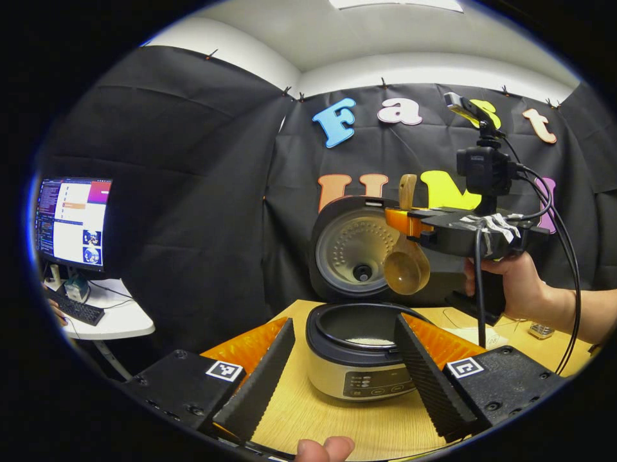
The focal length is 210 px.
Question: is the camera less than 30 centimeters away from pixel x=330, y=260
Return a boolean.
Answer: False

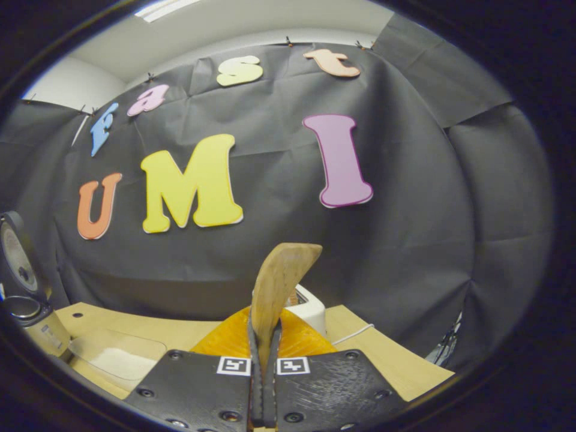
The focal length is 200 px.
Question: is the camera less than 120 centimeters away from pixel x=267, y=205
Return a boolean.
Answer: True

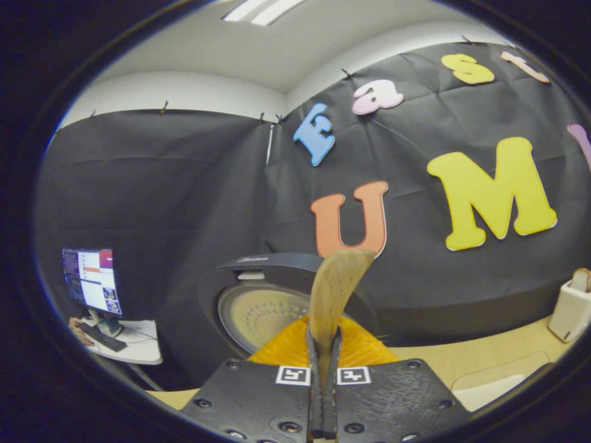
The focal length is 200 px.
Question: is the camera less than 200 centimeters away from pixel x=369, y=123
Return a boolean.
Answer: True

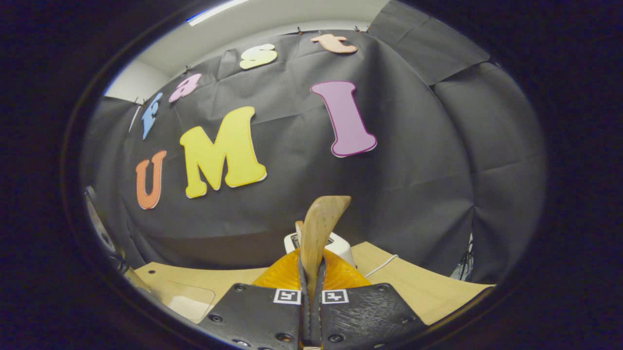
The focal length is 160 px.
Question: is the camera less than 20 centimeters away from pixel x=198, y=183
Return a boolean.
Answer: False

